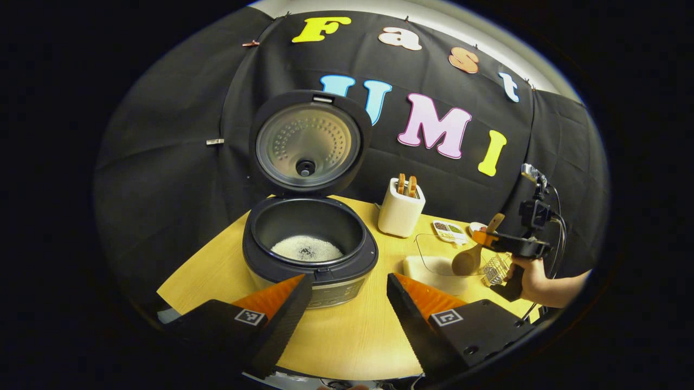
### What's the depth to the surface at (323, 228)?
15.9 inches

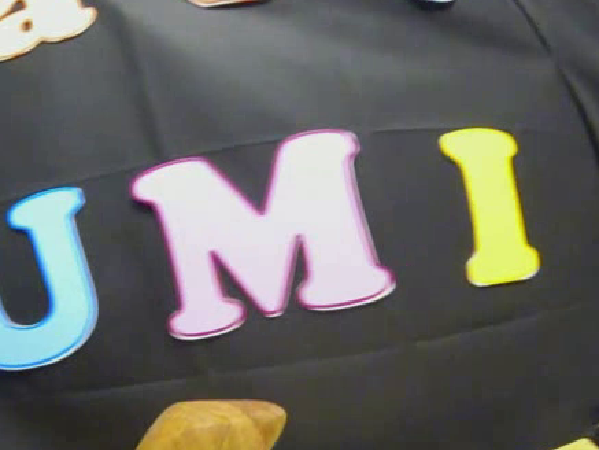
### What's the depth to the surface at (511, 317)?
30.2 inches

